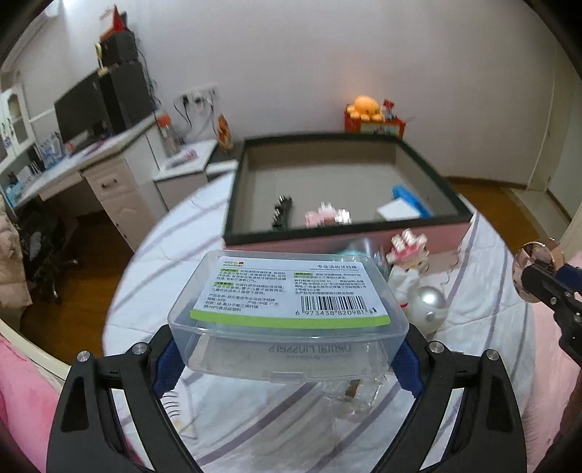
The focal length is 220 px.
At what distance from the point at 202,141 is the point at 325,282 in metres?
1.405

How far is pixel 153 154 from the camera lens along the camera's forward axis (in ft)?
3.269

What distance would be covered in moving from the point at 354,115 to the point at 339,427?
1.258 m

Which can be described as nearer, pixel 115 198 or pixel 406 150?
pixel 406 150

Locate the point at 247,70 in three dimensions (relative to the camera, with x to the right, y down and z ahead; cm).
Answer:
(-20.9, -93.6, 96.9)

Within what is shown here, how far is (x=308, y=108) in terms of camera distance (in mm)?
1167

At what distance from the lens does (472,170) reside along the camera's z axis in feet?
4.806

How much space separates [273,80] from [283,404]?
1.353 meters

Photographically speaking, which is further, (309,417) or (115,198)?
(115,198)

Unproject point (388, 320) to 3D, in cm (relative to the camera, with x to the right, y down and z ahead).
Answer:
(3.9, 3.0, 7.4)

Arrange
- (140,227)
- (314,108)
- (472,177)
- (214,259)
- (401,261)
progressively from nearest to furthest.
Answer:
1. (214,259)
2. (401,261)
3. (140,227)
4. (314,108)
5. (472,177)

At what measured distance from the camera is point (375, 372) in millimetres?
75

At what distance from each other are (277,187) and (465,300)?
0.297 metres

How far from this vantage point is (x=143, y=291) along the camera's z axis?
8.61 inches

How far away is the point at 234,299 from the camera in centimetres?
8.2

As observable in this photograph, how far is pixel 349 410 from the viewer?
0.430 ft

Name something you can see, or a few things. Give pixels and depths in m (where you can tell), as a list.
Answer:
- clear plastic floss-pick box [287, 313]
- pink toy [327, 216]: 0.240 m

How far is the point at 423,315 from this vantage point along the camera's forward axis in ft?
0.493
